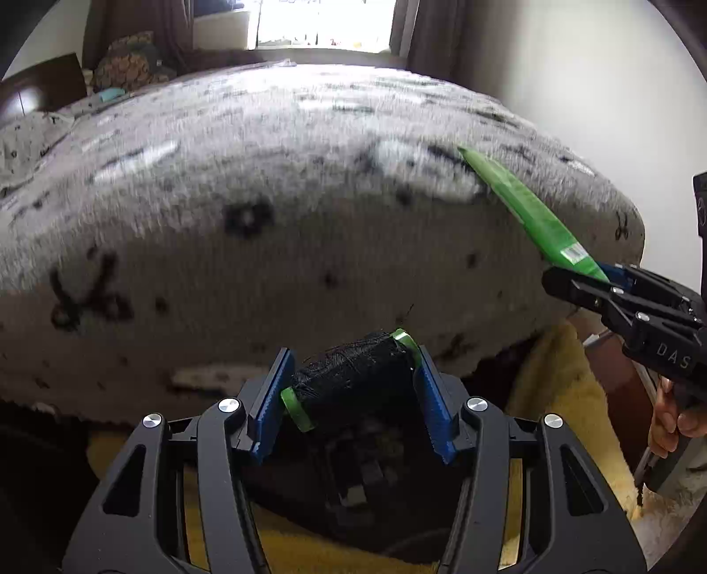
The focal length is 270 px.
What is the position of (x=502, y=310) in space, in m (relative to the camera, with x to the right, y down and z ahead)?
(0.139, 0.024, 0.229)

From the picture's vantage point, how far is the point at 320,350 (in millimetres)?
185

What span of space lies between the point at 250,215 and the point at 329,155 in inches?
2.78

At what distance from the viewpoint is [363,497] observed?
35.6 cm

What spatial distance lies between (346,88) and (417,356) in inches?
19.36

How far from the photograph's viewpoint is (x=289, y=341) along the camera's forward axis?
0.17 m

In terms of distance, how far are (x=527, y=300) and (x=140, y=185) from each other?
1.149ft

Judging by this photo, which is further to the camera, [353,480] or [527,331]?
[353,480]

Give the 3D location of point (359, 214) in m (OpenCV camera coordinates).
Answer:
(0.003, -0.040, 0.154)

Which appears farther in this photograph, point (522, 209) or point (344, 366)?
point (522, 209)

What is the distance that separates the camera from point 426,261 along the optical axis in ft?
0.56

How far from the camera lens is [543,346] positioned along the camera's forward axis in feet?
1.56

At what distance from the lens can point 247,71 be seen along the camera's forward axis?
696 millimetres

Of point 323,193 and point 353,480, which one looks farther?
point 353,480

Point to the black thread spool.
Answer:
(354,380)

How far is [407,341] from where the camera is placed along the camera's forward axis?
10.3cm

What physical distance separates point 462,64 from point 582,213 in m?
1.90

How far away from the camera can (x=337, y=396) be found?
87mm
